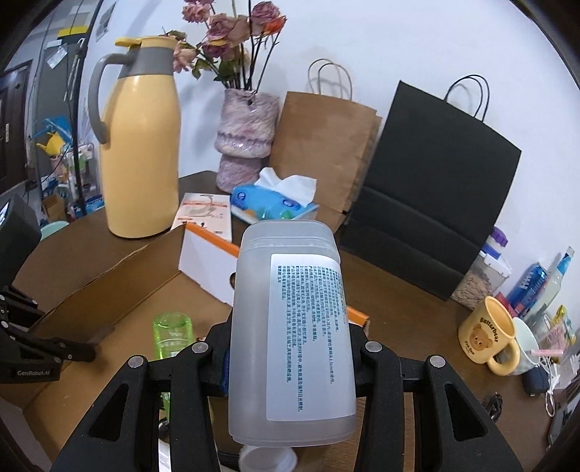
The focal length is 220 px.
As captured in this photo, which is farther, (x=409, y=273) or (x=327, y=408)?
(x=409, y=273)

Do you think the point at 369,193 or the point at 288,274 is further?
the point at 369,193

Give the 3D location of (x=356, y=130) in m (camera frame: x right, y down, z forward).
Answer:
(0.126, -0.208, 0.350)

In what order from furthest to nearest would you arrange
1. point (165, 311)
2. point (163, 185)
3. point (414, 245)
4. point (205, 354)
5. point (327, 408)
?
point (414, 245) → point (163, 185) → point (165, 311) → point (205, 354) → point (327, 408)

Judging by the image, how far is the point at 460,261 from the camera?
1.002 feet

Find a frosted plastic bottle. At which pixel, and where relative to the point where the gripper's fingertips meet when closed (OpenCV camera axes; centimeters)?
[290,334], offset (0.0, -1.1, -6.7)

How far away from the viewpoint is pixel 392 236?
1.152ft

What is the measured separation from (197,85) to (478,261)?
0.846 metres

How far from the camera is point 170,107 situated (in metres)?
0.229

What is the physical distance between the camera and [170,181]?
29.8cm

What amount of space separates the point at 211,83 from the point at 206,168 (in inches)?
10.69

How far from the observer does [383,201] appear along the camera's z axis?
0.337 metres

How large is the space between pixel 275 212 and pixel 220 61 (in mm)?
358

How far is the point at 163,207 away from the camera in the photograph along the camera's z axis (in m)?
0.303

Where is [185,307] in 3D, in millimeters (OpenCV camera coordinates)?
(-112, 68, 225)

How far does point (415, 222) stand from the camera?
1.067 feet

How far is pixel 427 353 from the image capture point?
0.780 feet

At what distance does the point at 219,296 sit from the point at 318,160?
0.304 meters
